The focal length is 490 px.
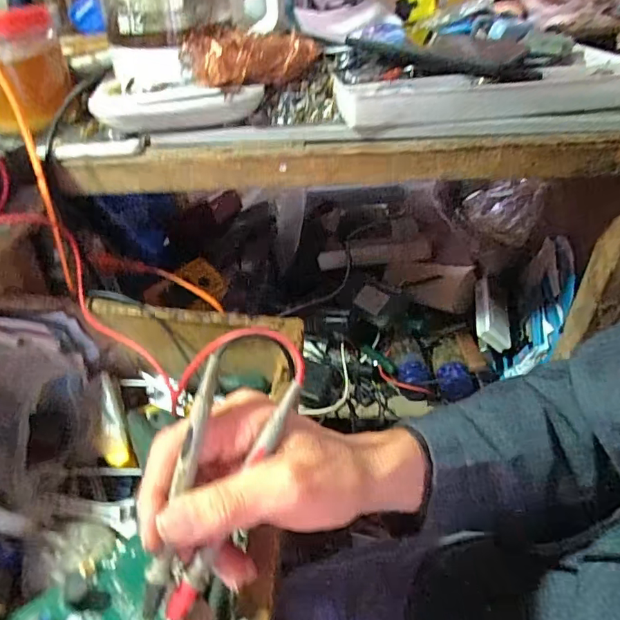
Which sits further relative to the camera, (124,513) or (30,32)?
(30,32)

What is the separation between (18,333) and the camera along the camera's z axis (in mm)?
402

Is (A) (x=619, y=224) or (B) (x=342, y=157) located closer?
(B) (x=342, y=157)

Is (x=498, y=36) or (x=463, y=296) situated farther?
(x=463, y=296)

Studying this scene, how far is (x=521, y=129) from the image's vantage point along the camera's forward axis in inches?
17.44

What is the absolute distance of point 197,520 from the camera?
21.6cm

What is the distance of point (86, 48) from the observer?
1.865ft

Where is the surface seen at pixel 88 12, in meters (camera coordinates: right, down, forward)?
(-0.285, -0.380, 0.606)

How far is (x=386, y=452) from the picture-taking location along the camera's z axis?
284mm

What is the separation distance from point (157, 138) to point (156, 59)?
0.320 feet

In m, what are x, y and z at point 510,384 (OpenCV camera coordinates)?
(0.147, 0.056, 0.377)

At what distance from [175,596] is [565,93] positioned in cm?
48.6

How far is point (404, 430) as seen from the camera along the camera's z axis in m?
0.307

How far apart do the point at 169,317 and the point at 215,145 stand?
16.6 centimetres

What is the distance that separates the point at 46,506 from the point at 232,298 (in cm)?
55.2

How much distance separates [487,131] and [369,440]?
302mm

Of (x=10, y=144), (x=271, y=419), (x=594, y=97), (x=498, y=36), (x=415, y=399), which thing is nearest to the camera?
(x=271, y=419)

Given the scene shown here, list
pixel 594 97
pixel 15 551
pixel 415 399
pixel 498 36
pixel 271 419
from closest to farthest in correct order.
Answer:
pixel 271 419
pixel 15 551
pixel 594 97
pixel 498 36
pixel 415 399

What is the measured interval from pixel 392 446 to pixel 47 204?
0.357 meters

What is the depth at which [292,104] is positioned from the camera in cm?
48.8

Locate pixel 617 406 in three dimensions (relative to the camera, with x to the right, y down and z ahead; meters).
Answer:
(0.188, 0.061, 0.319)

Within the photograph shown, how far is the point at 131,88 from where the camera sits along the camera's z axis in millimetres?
465

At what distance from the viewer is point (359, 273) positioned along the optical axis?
80.8 centimetres
